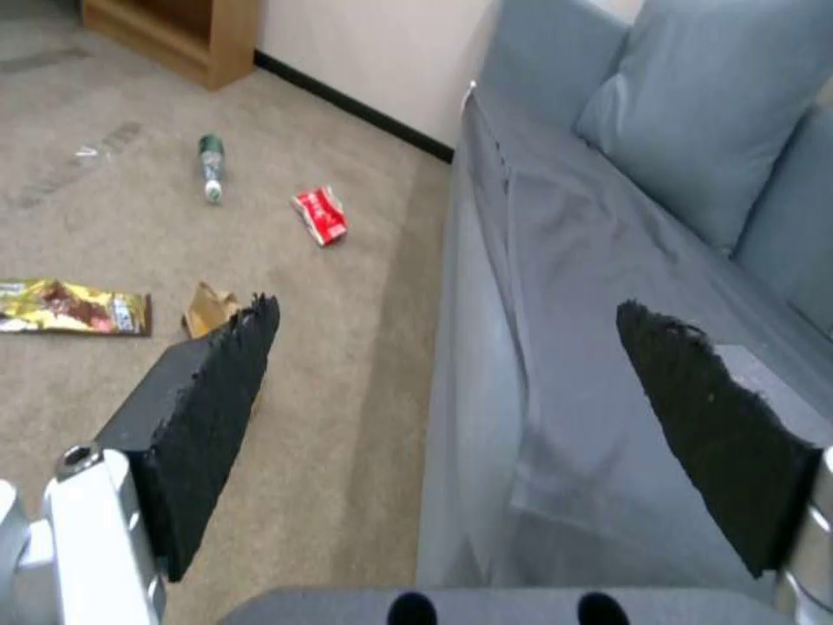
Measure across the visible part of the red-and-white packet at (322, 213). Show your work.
Actual size ~ 8.9 cm
Opposite edges: (306, 224), (340, 203)
Apparent size = sqrt((340 - 306)**2 + (224 - 203)**2) = 40 px
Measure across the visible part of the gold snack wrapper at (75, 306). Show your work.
Actual size ~ 6.5 cm
Opposite edges: (75, 331), (76, 284)
Apparent size = sqrt((76 - 75)**2 + (331 - 284)**2) = 47 px
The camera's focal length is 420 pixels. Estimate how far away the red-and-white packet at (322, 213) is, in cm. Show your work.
Distance = focal length * actual size / apparent size = 420 * 8.9 / 40 = 93.5 cm
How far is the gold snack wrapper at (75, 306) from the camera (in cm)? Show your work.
Distance = focal length * actual size / apparent size = 420 * 6.5 / 47 = 58.1 cm
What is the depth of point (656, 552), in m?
0.292
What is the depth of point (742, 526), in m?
0.085
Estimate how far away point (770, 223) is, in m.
0.929
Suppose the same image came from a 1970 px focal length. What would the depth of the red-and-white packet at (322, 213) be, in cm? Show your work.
Distance = focal length * actual size / apparent size = 1970 * 8.9 / 40 = 438.3 cm
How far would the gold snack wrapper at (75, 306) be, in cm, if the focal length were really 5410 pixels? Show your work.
Distance = focal length * actual size / apparent size = 5410 * 6.5 / 47 = 748.2 cm
